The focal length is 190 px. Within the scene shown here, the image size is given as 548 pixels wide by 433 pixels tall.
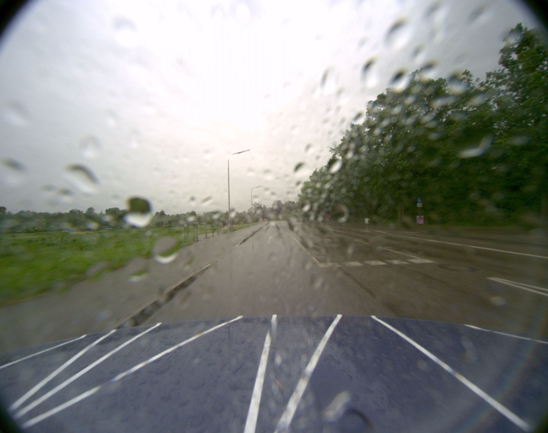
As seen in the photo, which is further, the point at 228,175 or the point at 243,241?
the point at 228,175

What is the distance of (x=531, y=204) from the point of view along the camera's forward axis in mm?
15823

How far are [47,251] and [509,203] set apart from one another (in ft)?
175

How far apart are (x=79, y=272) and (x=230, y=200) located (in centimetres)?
1640

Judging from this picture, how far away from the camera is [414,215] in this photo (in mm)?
26350

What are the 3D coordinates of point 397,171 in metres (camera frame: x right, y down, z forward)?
(13.20, -5.07, 20.80)

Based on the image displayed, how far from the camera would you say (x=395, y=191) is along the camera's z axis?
78.4 ft

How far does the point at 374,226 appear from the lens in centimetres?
2722

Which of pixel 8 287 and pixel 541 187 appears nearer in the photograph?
pixel 8 287

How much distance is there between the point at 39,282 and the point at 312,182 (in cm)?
5575

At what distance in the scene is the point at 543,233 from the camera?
13545 millimetres

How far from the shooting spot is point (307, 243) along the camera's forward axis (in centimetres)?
1231

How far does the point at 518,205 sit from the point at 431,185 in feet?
24.3

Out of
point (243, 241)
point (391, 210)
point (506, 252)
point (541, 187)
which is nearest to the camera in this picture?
point (506, 252)

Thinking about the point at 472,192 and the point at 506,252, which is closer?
the point at 506,252

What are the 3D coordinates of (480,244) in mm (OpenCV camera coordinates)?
(9842, 1253, 9218)

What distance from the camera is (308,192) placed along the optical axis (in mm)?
54375

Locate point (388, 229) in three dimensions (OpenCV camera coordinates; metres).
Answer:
(13.33, 1.30, 22.60)

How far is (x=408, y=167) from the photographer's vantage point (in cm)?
1968

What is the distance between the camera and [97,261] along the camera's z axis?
6.01 m

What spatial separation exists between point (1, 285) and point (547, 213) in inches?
1106

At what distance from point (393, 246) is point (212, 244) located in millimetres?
10057

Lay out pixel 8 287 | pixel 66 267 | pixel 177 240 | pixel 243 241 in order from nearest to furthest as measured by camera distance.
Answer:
pixel 8 287
pixel 66 267
pixel 177 240
pixel 243 241
